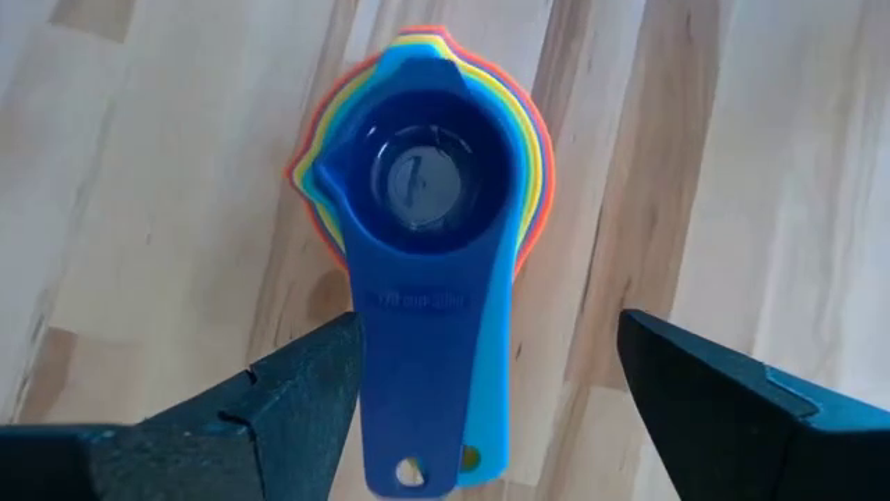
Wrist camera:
Relative to my fingers, the measuring cups at (423, 209) is on my left.
For the fingers to point right at the measuring cups at (423, 209), the wrist-cam view says move up.
Only counting the approach direction, the measuring cups at (423, 209) is forward of the fingertip plane by 43 millimeters.
